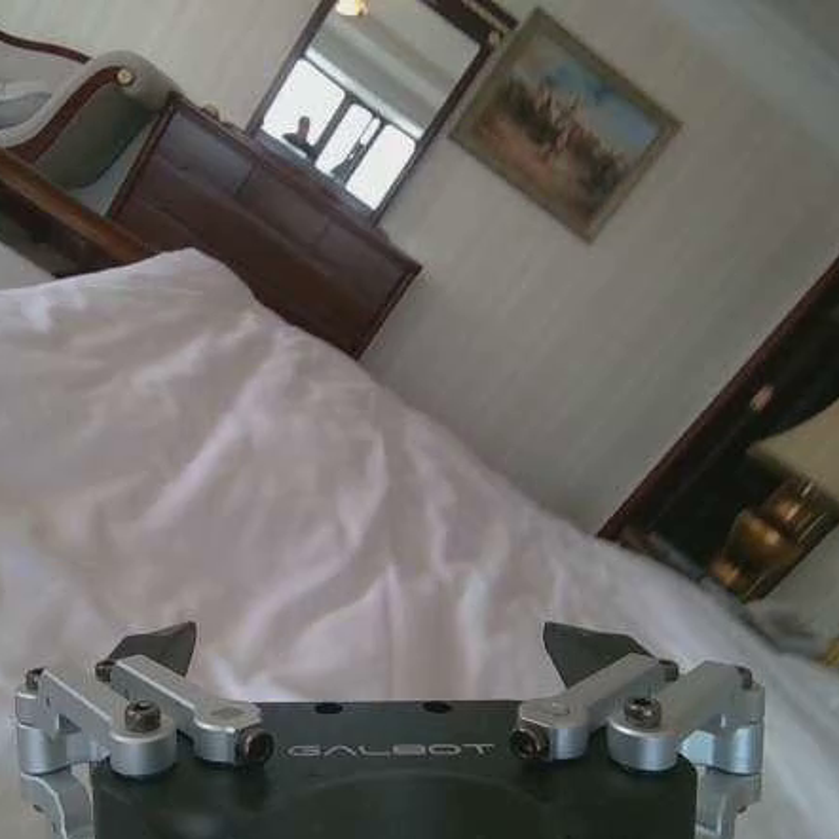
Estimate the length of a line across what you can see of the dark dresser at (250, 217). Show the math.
True size ~ 112.7 cm
Opposite edges: (139, 157), (397, 298)
Apparent size = sqrt((397 - 139)**2 + (298 - 157)**2) = 294 px
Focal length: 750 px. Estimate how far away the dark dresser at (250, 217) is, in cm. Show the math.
Distance from the camera = focal length * true size / apparent size = 750 * 112.7 / 294 = 287.5 cm
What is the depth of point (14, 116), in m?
2.63
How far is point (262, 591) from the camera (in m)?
0.57
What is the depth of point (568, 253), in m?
3.36
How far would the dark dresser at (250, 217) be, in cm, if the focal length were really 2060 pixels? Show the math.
Distance from the camera = focal length * true size / apparent size = 2060 * 112.7 / 294 = 789.7 cm
